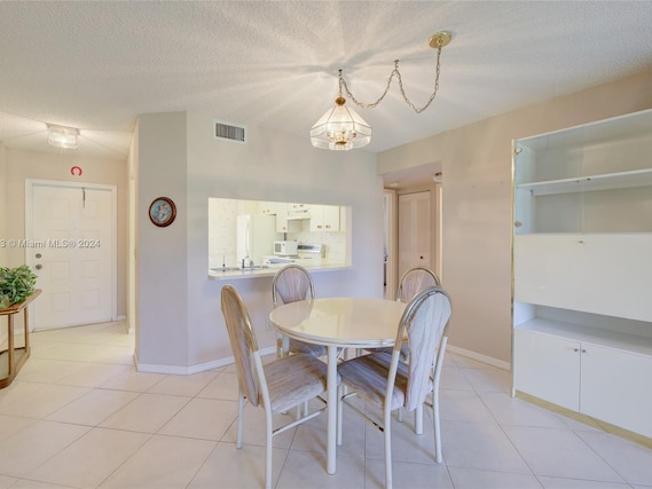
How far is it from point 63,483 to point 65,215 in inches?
154

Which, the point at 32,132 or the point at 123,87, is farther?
the point at 32,132

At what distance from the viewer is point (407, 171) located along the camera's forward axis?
168 inches

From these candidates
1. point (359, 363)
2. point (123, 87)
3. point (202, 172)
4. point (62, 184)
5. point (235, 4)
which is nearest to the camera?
point (235, 4)

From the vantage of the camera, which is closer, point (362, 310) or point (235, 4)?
point (235, 4)

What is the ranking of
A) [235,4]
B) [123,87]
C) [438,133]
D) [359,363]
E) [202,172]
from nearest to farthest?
[235,4] → [359,363] → [123,87] → [202,172] → [438,133]

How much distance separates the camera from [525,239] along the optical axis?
2516 millimetres

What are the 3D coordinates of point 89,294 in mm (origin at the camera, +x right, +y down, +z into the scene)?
(-3450, 739, 4529)

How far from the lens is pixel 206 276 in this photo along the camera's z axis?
3060mm

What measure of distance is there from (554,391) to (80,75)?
4134mm

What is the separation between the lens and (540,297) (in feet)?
8.03

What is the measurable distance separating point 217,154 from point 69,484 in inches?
104

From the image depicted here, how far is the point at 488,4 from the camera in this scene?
161cm

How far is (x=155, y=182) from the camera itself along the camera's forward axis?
2.97 m

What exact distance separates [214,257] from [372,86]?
3.81 metres

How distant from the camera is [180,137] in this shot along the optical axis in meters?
2.94

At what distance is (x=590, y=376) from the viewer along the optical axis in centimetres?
217

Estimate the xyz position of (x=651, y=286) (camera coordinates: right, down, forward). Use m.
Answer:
(1.99, 0.26, 1.97)

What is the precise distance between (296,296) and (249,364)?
1.31 m

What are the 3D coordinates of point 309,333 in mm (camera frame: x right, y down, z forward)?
(-91, 495, 1740)

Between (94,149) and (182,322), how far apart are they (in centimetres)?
286

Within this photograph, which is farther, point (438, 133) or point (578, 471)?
point (438, 133)

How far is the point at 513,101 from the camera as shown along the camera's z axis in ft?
9.19
